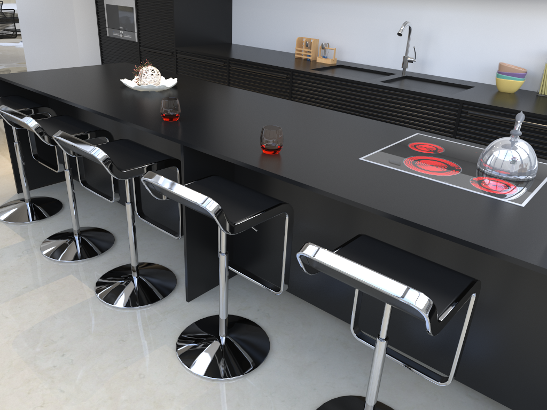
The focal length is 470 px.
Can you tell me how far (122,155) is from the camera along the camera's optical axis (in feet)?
7.18

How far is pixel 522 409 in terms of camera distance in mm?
1747

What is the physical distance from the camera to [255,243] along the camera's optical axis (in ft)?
8.00

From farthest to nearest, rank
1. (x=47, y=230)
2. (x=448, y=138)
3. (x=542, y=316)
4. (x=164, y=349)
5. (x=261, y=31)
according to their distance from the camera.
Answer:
(x=261, y=31), (x=47, y=230), (x=448, y=138), (x=164, y=349), (x=542, y=316)

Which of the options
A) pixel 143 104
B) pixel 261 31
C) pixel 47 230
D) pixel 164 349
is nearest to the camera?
pixel 164 349

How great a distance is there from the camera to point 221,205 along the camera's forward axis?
175 centimetres

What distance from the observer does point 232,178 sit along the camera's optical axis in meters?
2.38

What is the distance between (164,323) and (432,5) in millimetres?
3278

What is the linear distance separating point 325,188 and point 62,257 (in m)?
1.78

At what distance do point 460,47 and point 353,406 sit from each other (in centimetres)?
311

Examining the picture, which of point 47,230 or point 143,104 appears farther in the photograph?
point 47,230

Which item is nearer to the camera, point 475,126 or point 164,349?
point 164,349

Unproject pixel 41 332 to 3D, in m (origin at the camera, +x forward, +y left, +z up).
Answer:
(2.16, 1.06, -0.58)

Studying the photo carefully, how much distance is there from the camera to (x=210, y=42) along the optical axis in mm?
5155

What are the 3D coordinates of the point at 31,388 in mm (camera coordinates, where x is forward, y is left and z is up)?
(1867, 955, -725)

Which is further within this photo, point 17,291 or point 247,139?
point 17,291

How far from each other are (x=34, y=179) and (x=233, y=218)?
252 centimetres

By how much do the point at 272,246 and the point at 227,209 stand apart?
68cm

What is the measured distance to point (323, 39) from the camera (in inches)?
182

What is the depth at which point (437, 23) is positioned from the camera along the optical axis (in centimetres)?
389

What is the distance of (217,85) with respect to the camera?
125 inches

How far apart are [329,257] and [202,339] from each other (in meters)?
1.07

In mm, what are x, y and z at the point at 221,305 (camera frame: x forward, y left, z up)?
(2022, 220, -427)
